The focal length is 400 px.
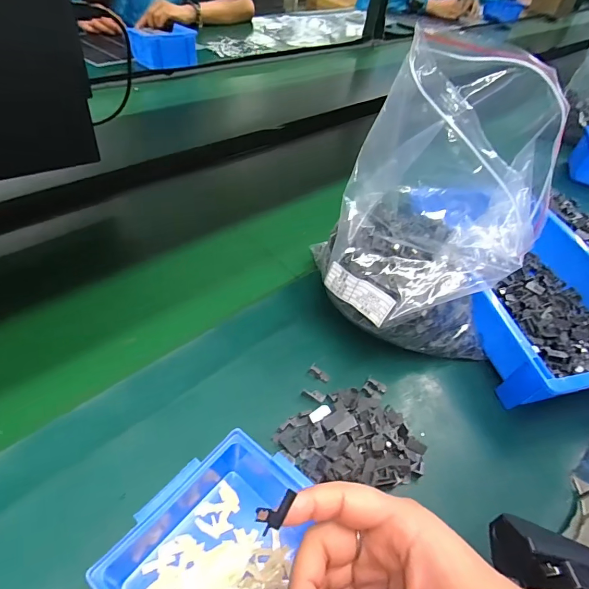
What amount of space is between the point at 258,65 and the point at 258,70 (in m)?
0.03

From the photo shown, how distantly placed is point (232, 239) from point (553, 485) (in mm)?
454

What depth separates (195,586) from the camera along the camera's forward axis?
27.5 centimetres

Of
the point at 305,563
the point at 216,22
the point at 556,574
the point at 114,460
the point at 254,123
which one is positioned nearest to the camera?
the point at 305,563

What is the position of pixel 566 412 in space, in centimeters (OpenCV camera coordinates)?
(29.5, 12.8, 42.6)

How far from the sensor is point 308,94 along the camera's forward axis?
101.3 centimetres

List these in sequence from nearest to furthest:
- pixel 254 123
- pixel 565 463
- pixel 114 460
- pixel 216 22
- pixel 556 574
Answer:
pixel 556 574, pixel 114 460, pixel 565 463, pixel 254 123, pixel 216 22

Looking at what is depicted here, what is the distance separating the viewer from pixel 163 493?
25.5 cm

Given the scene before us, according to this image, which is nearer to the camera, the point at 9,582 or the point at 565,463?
the point at 9,582

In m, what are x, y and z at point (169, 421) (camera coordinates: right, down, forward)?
(-0.108, 0.110, 0.343)

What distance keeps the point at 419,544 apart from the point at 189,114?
990 millimetres

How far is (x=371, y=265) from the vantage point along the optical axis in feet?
1.23

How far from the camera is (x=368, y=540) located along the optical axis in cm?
19.8

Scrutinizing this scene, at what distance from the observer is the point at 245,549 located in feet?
0.97

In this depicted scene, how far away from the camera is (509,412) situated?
0.42 metres

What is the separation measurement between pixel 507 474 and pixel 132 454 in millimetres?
337

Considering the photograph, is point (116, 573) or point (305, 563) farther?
point (116, 573)

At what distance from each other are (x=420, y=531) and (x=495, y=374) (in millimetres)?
300

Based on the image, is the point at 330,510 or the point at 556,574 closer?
the point at 330,510

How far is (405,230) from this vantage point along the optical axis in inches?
16.76

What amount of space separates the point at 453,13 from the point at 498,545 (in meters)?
2.09

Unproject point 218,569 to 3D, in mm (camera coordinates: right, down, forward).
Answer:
(-55, 197, 284)

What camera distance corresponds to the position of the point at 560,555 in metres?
0.24
